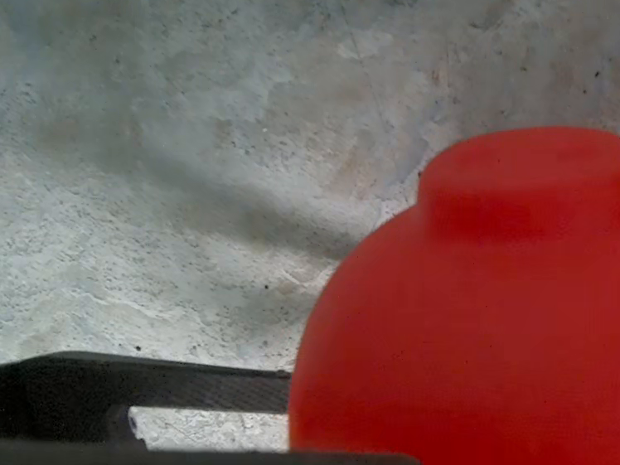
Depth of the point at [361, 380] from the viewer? 3.3 inches
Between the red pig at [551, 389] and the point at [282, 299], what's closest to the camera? the red pig at [551, 389]
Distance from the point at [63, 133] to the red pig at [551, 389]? 8.2 inches
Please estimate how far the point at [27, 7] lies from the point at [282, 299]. 4.7 inches
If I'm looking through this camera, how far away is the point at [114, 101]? 8.9 inches
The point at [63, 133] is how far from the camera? 9.4 inches
